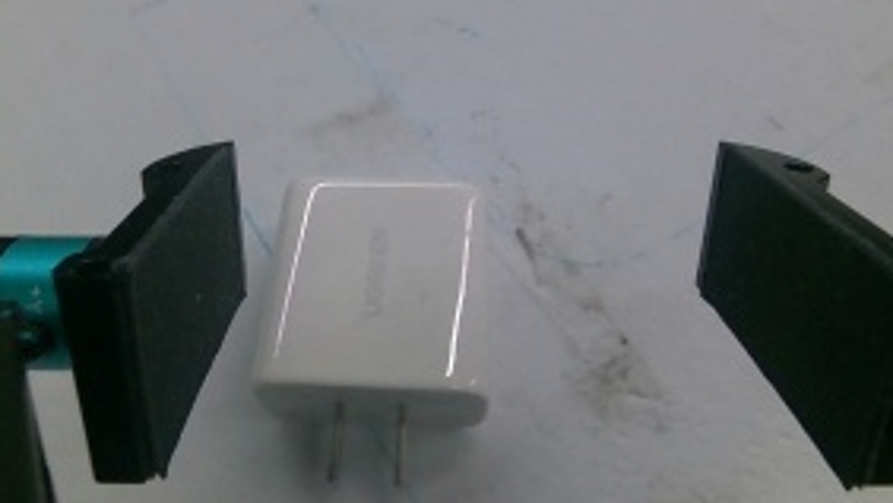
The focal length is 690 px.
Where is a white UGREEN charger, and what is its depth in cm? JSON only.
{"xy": [372, 333], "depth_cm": 13.5}
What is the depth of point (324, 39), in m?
0.222
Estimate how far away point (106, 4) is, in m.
0.233
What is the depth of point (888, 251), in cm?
7.5
